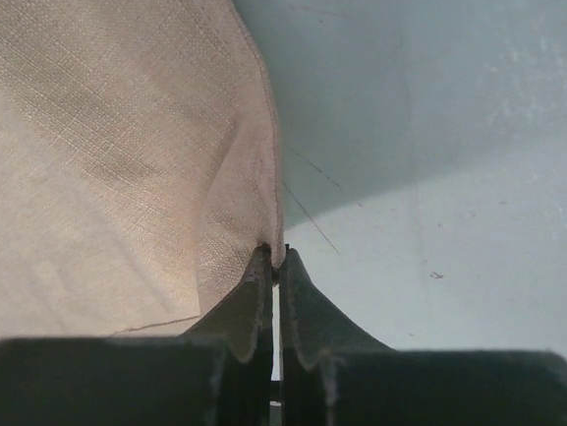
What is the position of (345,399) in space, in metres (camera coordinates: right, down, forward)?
(0.004, 0.014, 0.031)

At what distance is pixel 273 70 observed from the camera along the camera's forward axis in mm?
115

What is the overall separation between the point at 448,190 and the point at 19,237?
22.9 cm

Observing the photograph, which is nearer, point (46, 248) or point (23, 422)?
point (23, 422)

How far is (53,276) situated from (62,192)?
9.6cm

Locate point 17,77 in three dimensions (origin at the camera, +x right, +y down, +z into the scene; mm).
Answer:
(-91, -46, 142)

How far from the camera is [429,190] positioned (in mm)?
127

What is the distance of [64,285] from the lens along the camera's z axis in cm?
26.5

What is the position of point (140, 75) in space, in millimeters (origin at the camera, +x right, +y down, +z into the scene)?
(-44, -42, 130)

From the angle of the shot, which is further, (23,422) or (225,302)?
(225,302)

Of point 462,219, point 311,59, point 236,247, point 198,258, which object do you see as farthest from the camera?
point 198,258

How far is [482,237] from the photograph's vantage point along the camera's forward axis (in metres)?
0.134

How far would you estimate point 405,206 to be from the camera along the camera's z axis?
0.135 metres

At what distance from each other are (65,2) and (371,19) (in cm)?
8.7

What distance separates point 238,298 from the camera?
0.321ft

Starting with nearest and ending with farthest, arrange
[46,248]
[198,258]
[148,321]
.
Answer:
[198,258], [46,248], [148,321]

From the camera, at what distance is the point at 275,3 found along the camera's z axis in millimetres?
102

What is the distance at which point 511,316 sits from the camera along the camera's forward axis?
0.157 metres

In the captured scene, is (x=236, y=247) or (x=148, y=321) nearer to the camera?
(x=236, y=247)

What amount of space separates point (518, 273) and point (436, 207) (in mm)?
38

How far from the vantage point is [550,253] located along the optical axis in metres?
0.130

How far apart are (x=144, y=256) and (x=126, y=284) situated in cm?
4.3

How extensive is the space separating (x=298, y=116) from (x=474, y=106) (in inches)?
1.85
